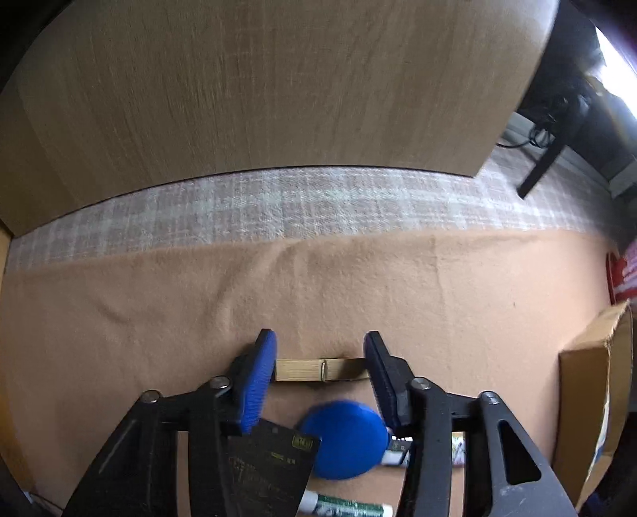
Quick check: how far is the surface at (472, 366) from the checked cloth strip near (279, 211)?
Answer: roughly 6.5 in
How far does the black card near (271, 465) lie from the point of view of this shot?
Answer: The camera is 3.7 in from the black card near (271, 465).
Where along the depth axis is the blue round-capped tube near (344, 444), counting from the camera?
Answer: Approximately 4.0 in.
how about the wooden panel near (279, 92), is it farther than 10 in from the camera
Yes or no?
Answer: no
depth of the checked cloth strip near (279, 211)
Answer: It's roughly 6.0 in from the lens.
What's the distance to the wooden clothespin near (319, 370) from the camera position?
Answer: Its depth is about 4.6 in.
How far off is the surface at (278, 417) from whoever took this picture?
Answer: The depth is 4.5 in.
